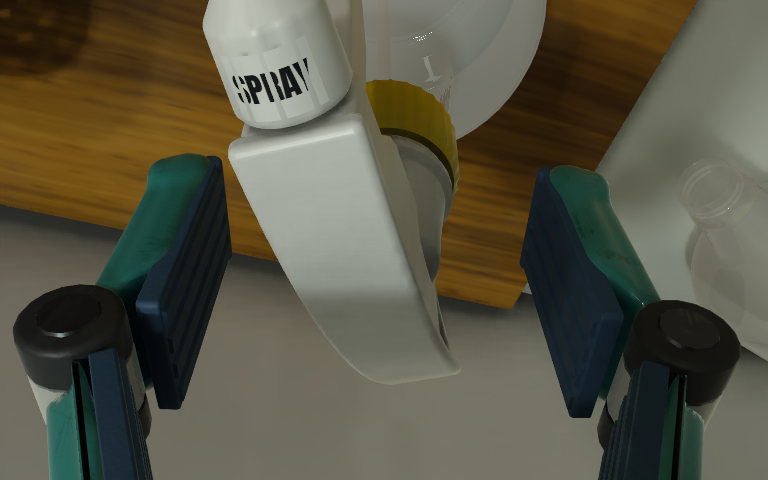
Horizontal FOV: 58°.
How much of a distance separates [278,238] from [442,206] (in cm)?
5.5

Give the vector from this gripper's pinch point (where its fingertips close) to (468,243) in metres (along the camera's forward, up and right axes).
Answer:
(0.238, -0.002, 0.046)

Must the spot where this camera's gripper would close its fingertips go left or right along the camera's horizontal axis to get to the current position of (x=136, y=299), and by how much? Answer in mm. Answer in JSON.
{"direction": "left", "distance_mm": 37}

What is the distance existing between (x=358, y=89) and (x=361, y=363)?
0.053 m

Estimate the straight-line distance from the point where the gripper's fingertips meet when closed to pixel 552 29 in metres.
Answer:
0.196

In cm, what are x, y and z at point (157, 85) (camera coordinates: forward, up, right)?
(31.2, 6.9, -10.1)

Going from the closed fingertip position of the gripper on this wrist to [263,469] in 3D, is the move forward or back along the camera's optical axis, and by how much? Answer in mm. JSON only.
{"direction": "forward", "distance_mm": 170}

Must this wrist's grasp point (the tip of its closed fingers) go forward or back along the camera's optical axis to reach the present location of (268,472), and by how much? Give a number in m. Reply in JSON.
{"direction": "forward", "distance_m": 0.169}

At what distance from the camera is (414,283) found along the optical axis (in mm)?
102

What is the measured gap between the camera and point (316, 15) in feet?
0.255

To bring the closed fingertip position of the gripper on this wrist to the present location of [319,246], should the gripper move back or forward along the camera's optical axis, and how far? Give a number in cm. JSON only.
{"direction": "back", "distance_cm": 4.3}

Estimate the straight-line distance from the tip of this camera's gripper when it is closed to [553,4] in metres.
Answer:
0.194

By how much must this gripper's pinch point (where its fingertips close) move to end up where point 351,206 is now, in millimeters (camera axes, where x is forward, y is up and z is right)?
(-48, 5, -3)

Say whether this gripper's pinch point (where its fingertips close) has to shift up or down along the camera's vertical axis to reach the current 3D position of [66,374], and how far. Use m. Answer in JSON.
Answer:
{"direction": "down", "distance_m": 0.018}

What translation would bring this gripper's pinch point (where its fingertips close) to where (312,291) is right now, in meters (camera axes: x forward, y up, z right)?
(-0.036, -0.007, -0.009)

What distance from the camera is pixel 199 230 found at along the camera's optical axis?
0.396ft

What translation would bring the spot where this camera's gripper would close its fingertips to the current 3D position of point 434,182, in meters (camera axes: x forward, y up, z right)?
(0.004, 0.012, 0.011)

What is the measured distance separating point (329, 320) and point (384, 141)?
0.029 m

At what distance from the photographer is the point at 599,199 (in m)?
0.130

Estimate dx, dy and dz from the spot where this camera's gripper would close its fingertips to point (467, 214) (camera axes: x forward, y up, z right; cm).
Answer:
(22.5, 1.4, 4.4)
